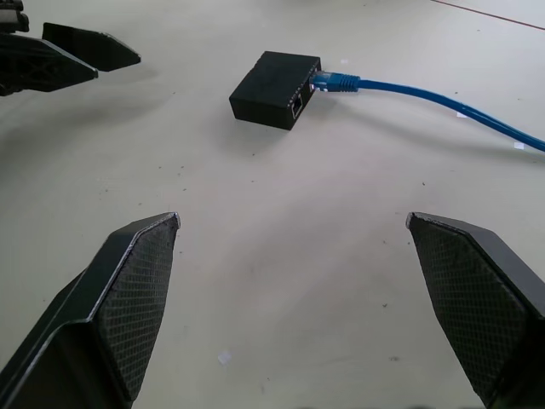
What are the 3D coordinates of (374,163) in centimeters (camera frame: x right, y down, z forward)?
(5.8, -2.3, 18.4)

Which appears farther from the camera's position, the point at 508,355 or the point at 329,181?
the point at 329,181

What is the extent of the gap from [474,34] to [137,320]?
26.3cm

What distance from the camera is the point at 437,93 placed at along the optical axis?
0.622 ft

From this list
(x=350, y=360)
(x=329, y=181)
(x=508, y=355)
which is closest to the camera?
(x=508, y=355)

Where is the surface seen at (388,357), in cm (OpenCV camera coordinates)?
(4.1, 5.3, 11.4)

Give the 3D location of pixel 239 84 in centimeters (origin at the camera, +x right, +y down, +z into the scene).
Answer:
(-1.9, -8.0, 22.5)

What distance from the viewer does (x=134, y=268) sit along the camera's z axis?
0.070 metres

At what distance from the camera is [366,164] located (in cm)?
18.5

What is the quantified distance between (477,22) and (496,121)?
100 millimetres

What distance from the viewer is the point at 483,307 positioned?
0.068 metres

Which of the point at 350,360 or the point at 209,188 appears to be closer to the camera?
the point at 350,360

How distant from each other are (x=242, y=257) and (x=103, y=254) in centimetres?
9.9

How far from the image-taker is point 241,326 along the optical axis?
144 mm

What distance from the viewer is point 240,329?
14.3cm

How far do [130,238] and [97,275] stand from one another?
0.49 inches

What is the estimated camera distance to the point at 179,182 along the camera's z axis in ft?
0.670

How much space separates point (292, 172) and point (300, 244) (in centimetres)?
4.6

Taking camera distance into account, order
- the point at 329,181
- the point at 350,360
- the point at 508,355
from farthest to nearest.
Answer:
the point at 329,181 > the point at 350,360 > the point at 508,355

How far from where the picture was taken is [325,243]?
6.31 inches

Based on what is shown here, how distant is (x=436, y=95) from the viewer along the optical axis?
0.620ft

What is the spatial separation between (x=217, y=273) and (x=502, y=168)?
0.150 m

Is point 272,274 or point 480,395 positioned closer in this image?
point 480,395
